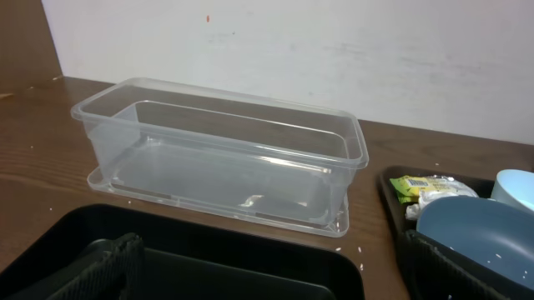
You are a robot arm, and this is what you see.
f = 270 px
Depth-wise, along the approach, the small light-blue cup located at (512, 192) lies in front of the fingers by 8 inches.
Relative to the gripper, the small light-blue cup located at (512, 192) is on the right.
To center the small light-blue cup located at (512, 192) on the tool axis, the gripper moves 12 inches to the right and 5 inches down.
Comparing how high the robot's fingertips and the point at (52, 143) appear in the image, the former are lower.
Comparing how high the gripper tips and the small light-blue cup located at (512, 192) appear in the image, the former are lower.
